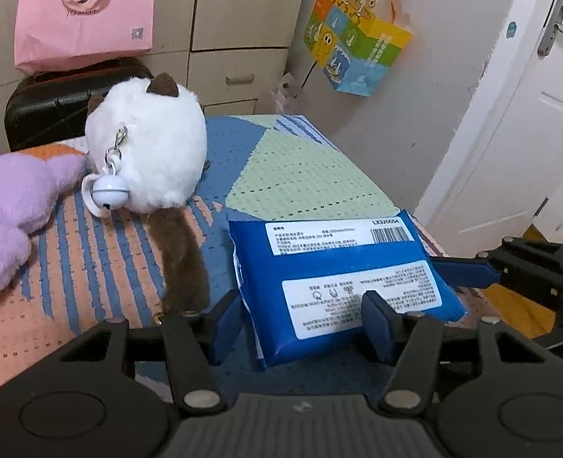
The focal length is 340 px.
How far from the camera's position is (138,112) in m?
0.163

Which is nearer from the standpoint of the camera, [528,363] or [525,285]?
[528,363]

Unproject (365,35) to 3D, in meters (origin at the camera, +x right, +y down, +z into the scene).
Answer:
(0.168, -0.394, 0.600)

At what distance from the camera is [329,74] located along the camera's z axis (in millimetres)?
726

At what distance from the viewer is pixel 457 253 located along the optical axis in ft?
3.510

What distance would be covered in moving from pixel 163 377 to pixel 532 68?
83.7cm

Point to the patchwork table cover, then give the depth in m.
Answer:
[305, 166], 0.272 m

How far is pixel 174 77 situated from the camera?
2.863ft

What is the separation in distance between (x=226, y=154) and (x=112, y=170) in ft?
0.386

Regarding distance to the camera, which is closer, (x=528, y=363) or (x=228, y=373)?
(x=528, y=363)

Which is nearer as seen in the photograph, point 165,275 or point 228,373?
point 228,373

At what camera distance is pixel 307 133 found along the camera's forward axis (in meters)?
0.314

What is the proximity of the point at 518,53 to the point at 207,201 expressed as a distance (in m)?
0.675

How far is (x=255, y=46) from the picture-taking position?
0.939 metres

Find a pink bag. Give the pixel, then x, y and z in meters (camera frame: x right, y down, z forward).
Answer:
(86, 6), at (-0.411, -0.451, 0.507)

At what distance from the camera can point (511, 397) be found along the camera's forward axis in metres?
0.052

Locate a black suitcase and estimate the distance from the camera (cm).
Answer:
[54, 102], 53.9 cm

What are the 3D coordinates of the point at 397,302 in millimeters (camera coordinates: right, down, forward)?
(60, 38, 167)

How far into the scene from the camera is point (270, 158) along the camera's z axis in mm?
270

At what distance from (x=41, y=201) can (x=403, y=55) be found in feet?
2.413
